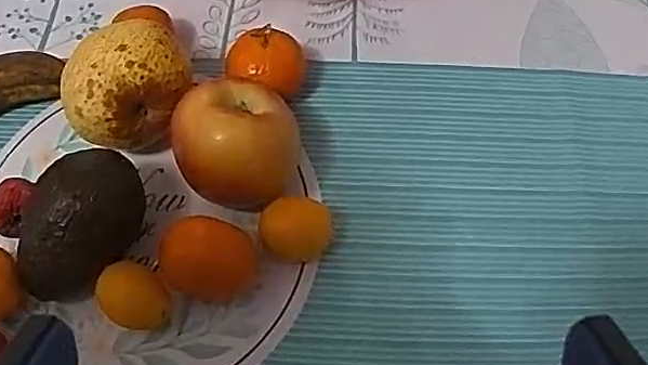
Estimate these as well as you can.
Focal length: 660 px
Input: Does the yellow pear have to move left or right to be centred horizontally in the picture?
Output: Right
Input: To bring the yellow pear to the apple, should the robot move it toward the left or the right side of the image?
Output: Right
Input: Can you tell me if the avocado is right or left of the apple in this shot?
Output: Left
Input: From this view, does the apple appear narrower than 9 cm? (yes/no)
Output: Yes
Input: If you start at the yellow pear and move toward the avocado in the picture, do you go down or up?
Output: Down
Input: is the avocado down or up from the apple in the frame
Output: Down
